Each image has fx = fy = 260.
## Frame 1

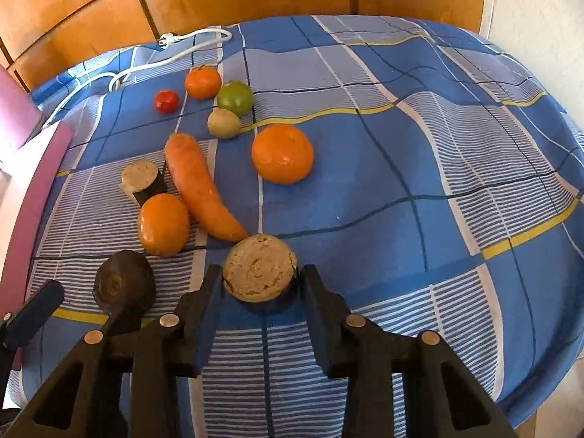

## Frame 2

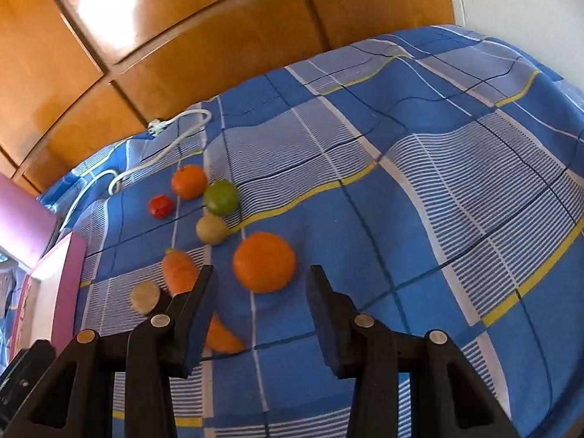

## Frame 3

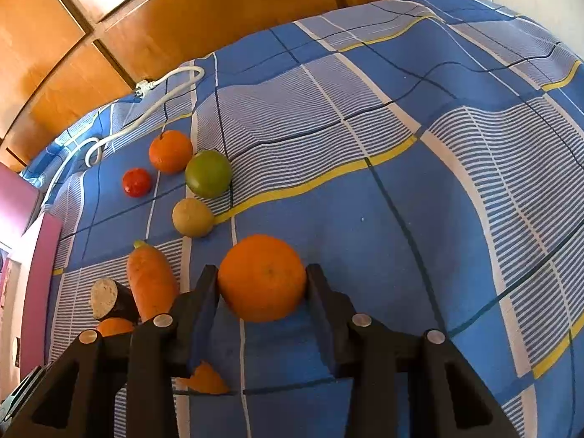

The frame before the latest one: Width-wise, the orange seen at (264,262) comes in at 1.6 inches.
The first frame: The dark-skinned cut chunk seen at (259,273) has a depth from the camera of 4.3 inches.
